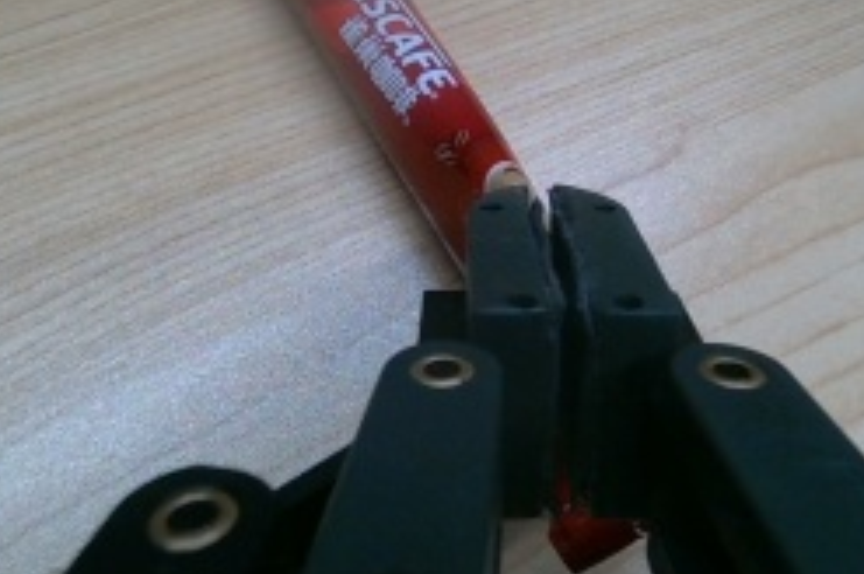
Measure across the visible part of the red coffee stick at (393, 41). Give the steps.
Actual size ≈ 1.7 cm
Endpoints: (339, 77), (424, 21)
Size in the image = √((424 − 339)² + (77 − 21)²) = 102 px
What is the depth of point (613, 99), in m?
0.15
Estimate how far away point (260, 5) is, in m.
0.15
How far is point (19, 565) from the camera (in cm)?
9.5
